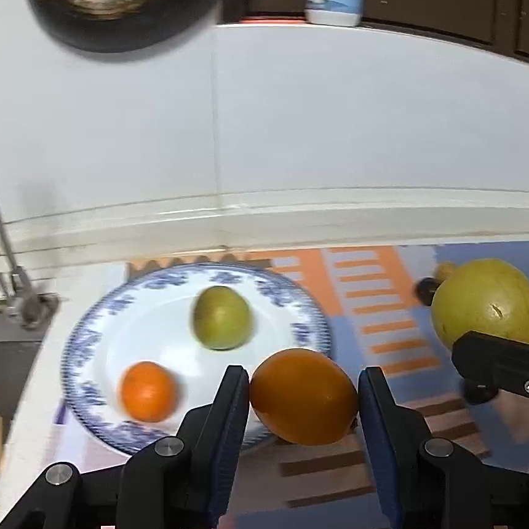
Q1. Counting pixel columns from the left edge, does the faucet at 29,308 sit in a higher-numbered column than the green fruit at 220,314?
Options: yes | no
A1. no

Q2. Where would you grab the faucet, its right or left side, to pull it in toward the middle of the image?
Options: left | right
A2. right

Q3. If I crop a thin strip at a time from the right side, which of the orange at 306,400 or the green fruit at 220,314 stays in the picture longer?
Options: the green fruit | the orange
A3. the green fruit

Q4. Assuming the faucet and the orange at 306,400 were identical in real size, which would cover fewer pixels, the faucet or the orange at 306,400?
Options: the orange | the faucet
A4. the faucet

